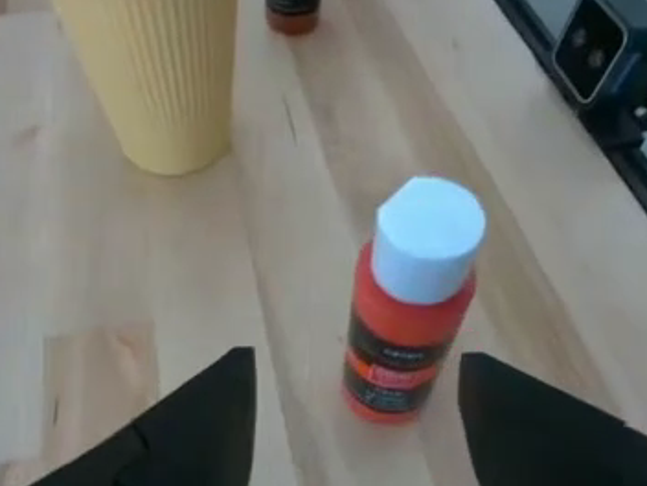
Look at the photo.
**Which is further off, the yellow cup at (158, 45) or the white cap at (429, 236)? Use a full sentence.**
Measured from the camera, the farther of the yellow cup at (158, 45) and the white cap at (429, 236) is the yellow cup.

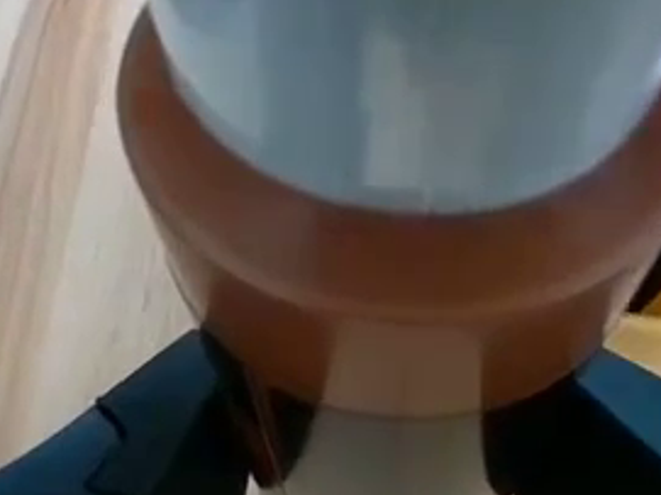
**Which is further off, pixel (364, 169) or pixel (40, 179)? Use a full sentence.**
Measured from the camera, the farther of pixel (364, 169) and pixel (40, 179) is pixel (40, 179).

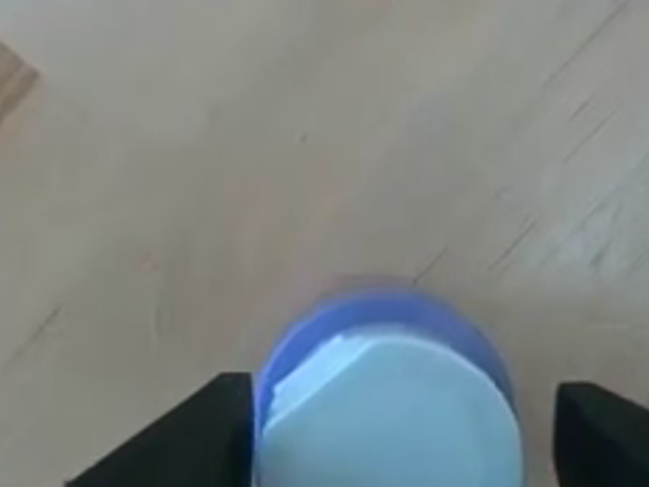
**Which is further off, the purple bottle at (384, 443) or pixel (594, 337)? Use a full sentence.**
Measured from the camera, the farther of the purple bottle at (384, 443) and pixel (594, 337) is pixel (594, 337).

